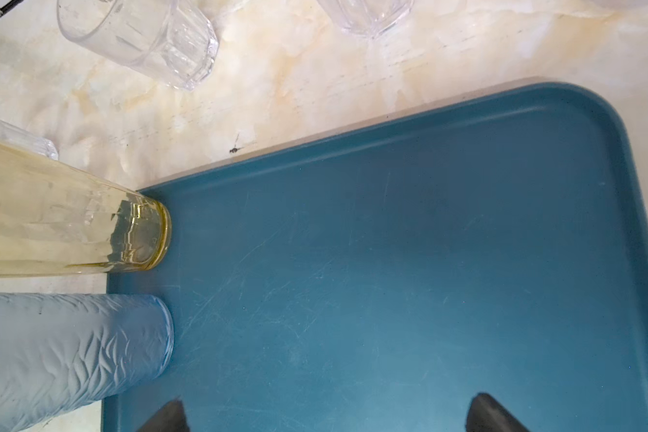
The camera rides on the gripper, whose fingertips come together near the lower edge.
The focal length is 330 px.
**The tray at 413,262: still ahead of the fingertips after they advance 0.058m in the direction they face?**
yes

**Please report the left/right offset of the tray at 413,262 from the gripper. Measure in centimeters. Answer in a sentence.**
The arm's lateral step to align the jaws with the tray at 413,262 is 5.0cm to the right.

